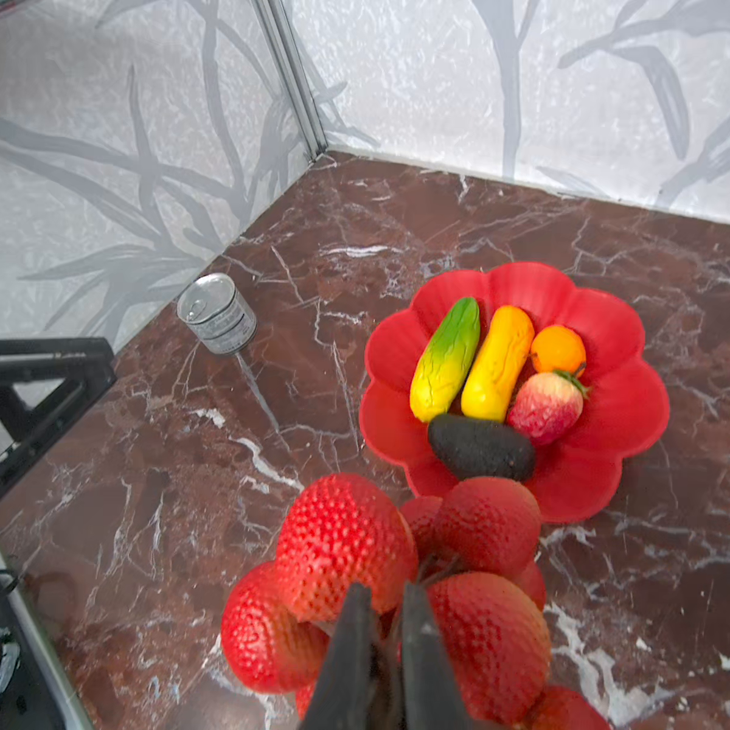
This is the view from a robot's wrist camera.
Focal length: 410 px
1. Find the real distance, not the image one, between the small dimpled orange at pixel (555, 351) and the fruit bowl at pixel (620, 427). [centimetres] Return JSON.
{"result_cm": 8.0}
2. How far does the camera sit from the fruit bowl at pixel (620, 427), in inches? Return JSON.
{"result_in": 12.8}
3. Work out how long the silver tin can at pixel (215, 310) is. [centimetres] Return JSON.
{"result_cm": 9.8}
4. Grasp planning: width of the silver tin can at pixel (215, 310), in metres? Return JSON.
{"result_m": 0.067}
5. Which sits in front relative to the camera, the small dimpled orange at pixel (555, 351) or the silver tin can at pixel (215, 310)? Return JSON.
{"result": "small dimpled orange"}
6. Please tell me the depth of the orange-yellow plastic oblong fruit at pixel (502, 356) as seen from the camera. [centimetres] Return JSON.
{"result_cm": 37.9}
